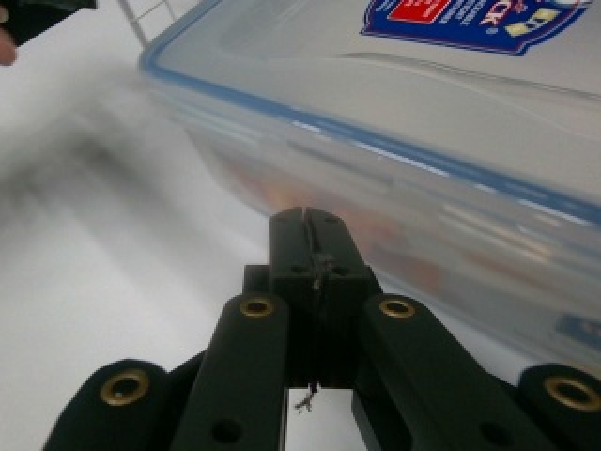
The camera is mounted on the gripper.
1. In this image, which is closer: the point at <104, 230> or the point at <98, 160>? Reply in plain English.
That's the point at <104, 230>.
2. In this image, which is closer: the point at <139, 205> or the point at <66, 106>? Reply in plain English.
That's the point at <139, 205>.
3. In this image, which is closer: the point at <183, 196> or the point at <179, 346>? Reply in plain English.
That's the point at <179, 346>.
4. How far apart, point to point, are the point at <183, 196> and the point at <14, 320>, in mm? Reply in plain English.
Best guess: 100mm.
